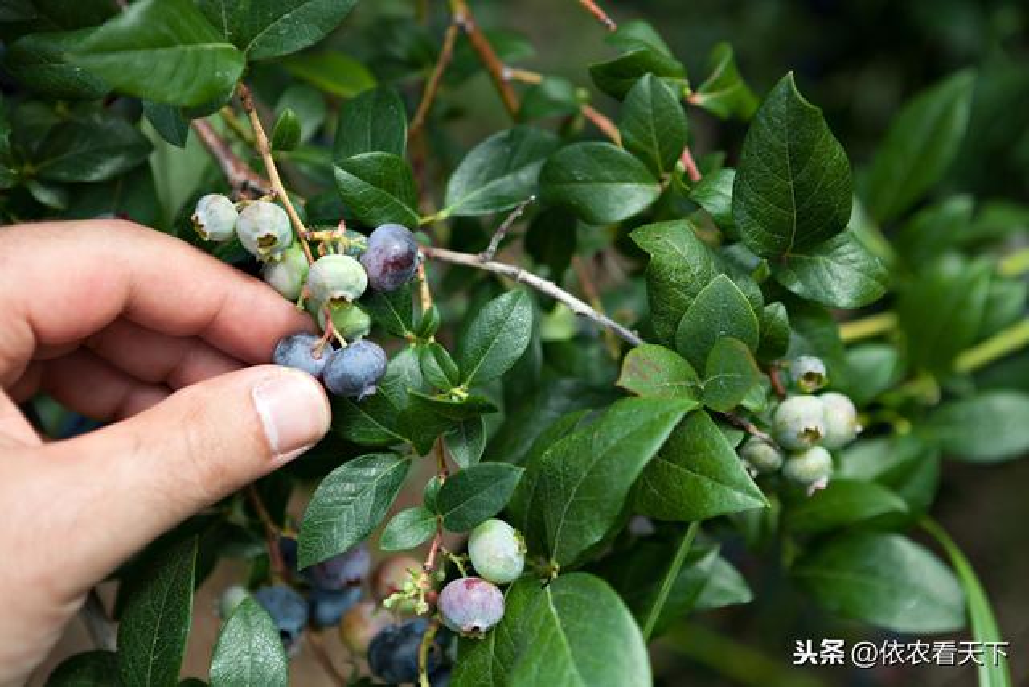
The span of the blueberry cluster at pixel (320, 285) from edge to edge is 40 mm.
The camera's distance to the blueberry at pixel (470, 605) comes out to 329 mm.
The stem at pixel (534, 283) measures 3 mm across.
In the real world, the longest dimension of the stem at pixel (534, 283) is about 56 mm.
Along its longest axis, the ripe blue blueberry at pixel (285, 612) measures 15 mm.
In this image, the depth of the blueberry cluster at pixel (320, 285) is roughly 330 mm.
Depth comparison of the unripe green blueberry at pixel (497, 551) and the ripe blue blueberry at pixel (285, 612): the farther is the ripe blue blueberry.
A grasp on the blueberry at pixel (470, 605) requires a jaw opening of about 15 mm.
